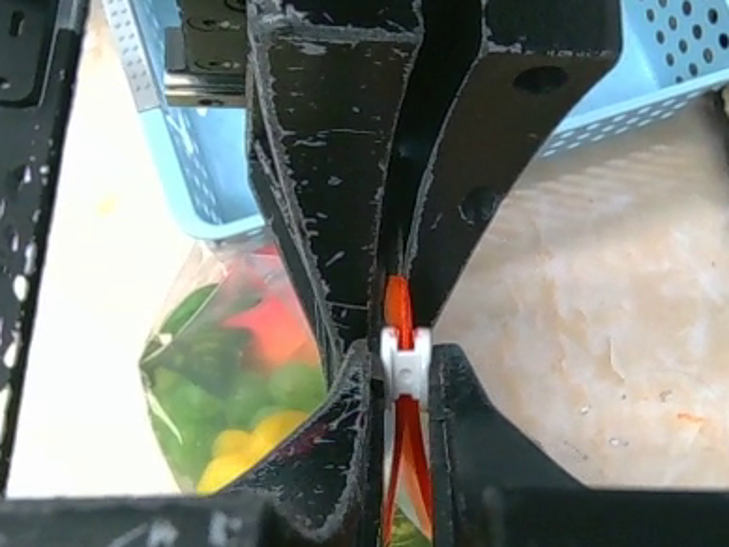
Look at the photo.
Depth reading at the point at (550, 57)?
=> 96 millimetres
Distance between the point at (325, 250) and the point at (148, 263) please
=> 287 millimetres
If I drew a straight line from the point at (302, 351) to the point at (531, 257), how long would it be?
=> 159 millimetres
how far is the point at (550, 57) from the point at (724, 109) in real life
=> 338 millimetres
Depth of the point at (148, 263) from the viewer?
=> 401 millimetres
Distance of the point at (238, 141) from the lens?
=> 410 millimetres
